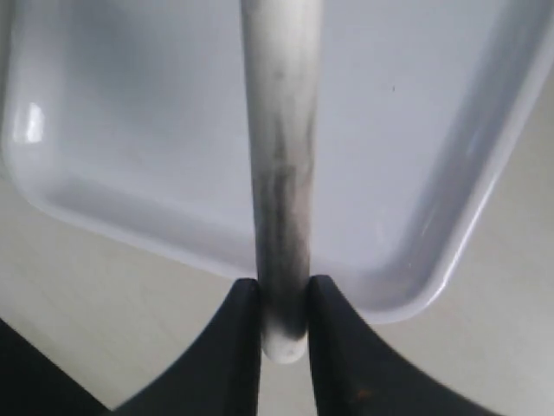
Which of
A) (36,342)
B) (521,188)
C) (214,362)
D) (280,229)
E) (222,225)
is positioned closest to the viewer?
(214,362)

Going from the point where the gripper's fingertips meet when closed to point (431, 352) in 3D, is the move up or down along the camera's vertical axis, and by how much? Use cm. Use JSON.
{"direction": "down", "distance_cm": 3.6}

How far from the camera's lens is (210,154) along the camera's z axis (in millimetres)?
184

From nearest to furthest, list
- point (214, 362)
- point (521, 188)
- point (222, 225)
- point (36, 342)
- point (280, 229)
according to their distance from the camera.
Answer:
point (214, 362), point (280, 229), point (521, 188), point (222, 225), point (36, 342)

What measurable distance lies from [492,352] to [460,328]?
0.02m

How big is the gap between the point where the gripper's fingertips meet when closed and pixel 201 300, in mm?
92

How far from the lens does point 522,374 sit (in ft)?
0.60

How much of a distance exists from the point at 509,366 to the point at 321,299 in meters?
0.13

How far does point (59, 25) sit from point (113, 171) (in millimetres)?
65

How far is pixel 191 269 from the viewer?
20.0 cm

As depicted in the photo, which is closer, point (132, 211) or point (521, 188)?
point (521, 188)

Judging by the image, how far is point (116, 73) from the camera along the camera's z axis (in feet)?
0.61

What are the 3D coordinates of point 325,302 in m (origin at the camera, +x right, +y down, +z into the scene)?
(0.011, 0.025, 0.099)

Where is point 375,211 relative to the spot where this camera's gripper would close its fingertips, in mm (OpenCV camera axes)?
(39, -26, 55)

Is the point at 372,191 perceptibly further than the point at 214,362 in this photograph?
Yes

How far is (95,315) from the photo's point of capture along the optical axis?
21.6 cm

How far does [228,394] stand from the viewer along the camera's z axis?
2.59 inches

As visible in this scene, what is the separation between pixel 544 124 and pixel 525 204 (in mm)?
31

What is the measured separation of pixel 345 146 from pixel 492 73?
0.06 m

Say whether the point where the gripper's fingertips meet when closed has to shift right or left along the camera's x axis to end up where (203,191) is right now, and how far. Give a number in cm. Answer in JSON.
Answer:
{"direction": "left", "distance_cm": 3.3}

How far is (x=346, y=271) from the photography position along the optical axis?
18.3cm

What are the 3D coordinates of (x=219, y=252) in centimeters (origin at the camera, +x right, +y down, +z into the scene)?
(-2.5, 2.7, 19.2)

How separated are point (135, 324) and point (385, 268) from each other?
4.93 inches

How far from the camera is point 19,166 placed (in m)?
0.20

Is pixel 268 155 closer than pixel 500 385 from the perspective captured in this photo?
Yes

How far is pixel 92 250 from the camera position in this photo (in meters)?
0.21

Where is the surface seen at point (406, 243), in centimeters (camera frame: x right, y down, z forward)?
(5.4, 2.1, 17.5)
